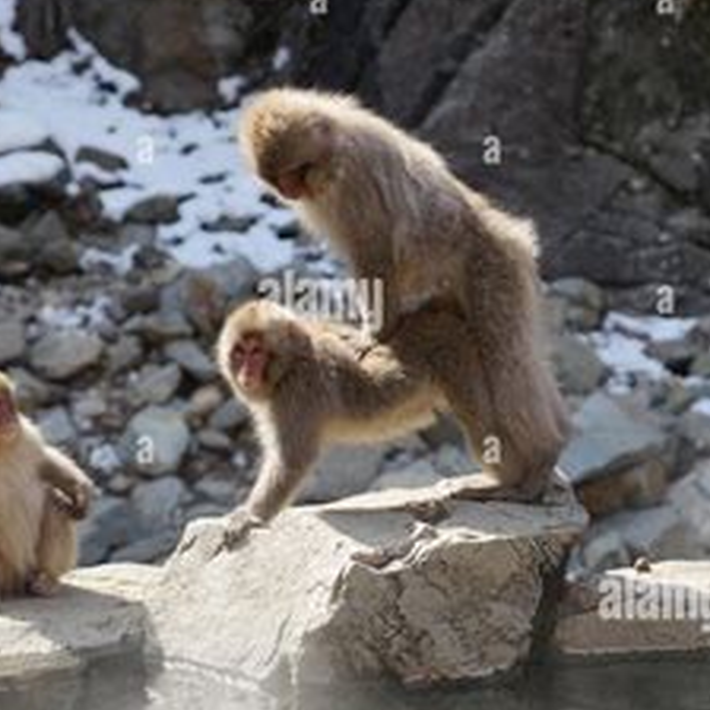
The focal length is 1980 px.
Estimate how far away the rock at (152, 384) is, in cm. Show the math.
Edge pixels: (129, 382), (181, 382)
Real size ≈ 28.5 cm
Size in the image = 181 - 129 = 52 px
Depth = focal length × real size / size in the image = 1980 × 28.5 / 52 = 1085.2 cm
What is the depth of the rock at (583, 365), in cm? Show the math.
Edge pixels: (580, 335), (580, 396)
Real size ≈ 32.6 cm
Size in the image = 396 - 335 = 61 px
Depth = focal length × real size / size in the image = 1980 × 32.6 / 61 = 1058.2 cm
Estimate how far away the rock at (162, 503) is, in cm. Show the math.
Edge pixels: (130, 499), (187, 499)
Real size ≈ 28.5 cm
Size in the image = 187 - 130 = 57 px
Depth = focal length × real size / size in the image = 1980 × 28.5 / 57 = 990.0 cm
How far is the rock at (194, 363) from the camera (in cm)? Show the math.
Edge pixels: (171, 341), (216, 380)
Real size ≈ 32.6 cm
Size in the image = √((216 - 171)² + (380 - 341)²) = 60 px
Depth = focal length × real size / size in the image = 1980 × 32.6 / 60 = 1075.8 cm
